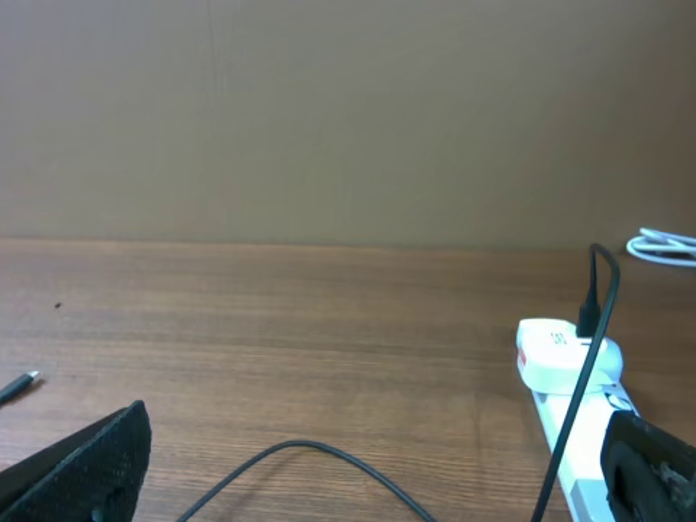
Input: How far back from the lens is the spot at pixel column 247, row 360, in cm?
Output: Approx. 41.9 centimetres.
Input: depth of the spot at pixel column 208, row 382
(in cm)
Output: Approx. 39.5 centimetres.
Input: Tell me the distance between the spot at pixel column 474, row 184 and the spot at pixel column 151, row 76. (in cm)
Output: Approx. 41.2 centimetres.
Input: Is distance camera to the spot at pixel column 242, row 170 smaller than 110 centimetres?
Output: Yes.
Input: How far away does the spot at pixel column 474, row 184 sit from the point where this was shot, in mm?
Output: Approx. 585 millimetres.
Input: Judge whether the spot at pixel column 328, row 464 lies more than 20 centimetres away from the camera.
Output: Yes.
